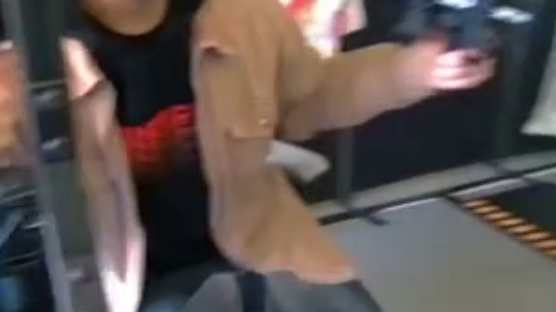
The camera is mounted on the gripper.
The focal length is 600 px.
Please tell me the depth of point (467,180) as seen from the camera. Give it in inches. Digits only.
110.4
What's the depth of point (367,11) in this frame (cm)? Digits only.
217.6
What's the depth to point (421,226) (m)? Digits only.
2.410
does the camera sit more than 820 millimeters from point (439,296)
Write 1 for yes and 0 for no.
1
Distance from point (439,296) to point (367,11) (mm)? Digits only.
992
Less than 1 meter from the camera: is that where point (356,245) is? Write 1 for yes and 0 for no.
0
